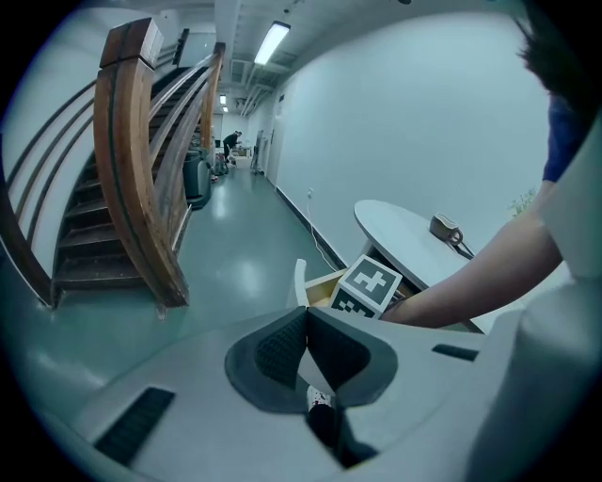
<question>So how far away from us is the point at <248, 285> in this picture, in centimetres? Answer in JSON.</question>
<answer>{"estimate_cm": 92.0}</answer>
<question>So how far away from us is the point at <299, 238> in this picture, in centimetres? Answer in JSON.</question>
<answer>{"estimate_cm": 151.0}</answer>
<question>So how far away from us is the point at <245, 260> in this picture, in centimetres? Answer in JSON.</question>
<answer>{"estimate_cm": 109.8}</answer>
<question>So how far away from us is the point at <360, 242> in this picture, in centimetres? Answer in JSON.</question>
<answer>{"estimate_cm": 100.8}</answer>
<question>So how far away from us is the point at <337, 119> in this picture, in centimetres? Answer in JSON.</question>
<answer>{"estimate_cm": 103.0}</answer>
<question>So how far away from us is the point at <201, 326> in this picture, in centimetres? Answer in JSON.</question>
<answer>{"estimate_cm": 61.7}</answer>
